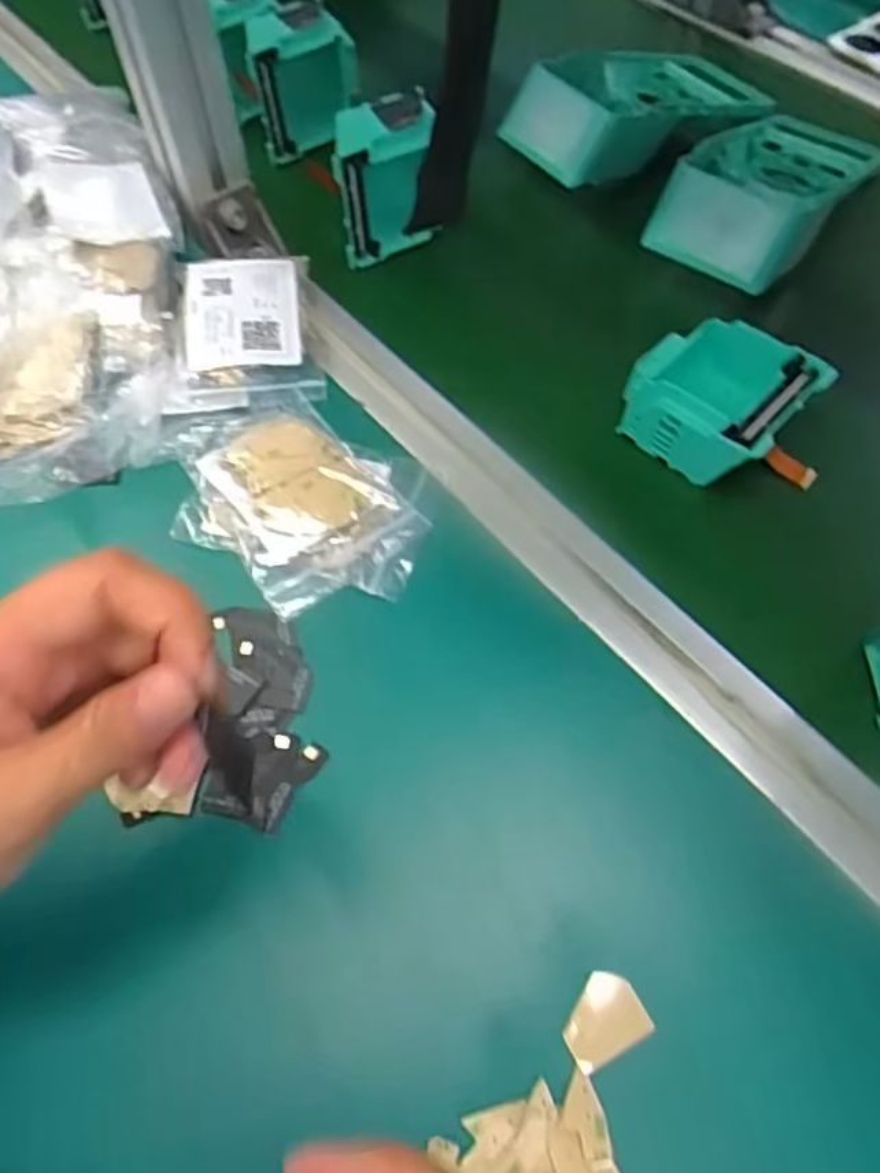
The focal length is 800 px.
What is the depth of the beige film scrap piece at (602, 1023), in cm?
27.9
